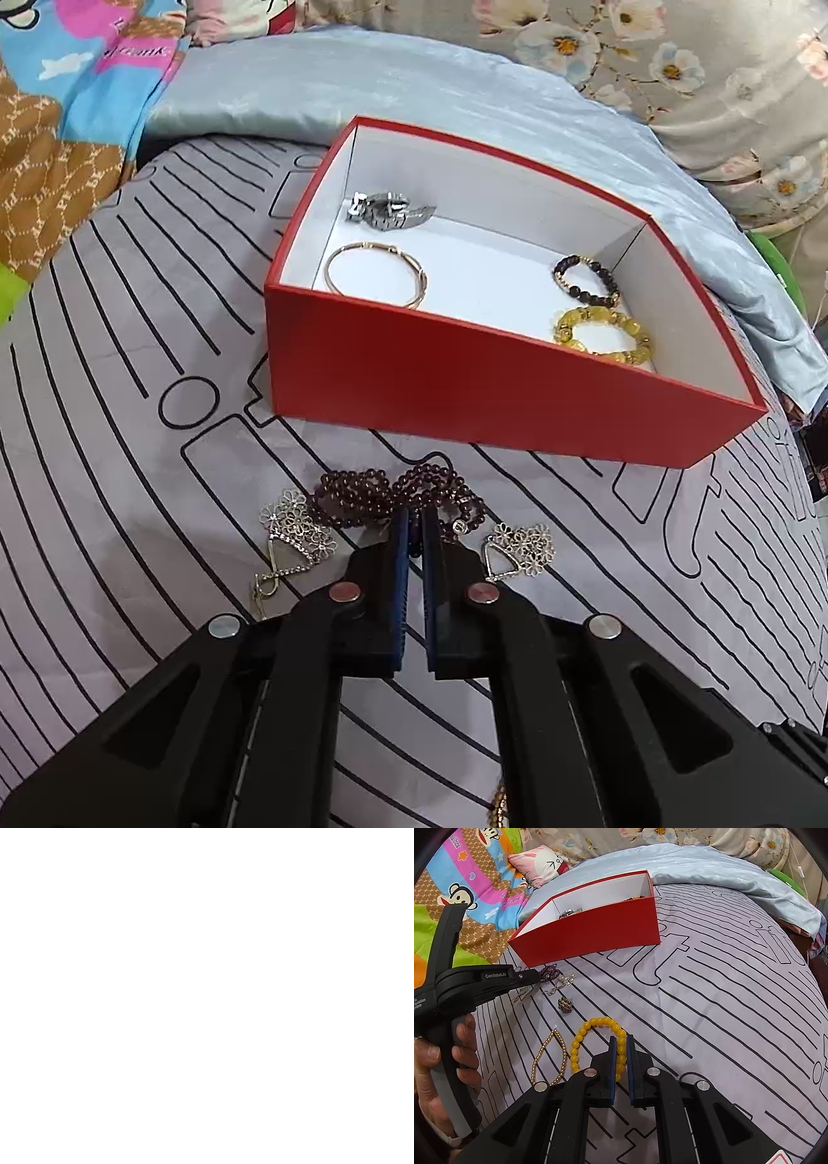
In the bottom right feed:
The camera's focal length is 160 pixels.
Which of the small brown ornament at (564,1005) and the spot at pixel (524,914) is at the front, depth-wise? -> small brown ornament at (564,1005)
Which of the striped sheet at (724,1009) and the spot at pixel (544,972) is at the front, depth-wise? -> striped sheet at (724,1009)
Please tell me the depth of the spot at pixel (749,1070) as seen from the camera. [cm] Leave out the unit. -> 9.3
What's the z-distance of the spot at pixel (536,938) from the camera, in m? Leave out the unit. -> 0.193
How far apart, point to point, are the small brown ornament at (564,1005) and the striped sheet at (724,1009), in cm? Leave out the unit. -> 16.4
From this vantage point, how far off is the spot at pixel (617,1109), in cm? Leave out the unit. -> 10.8
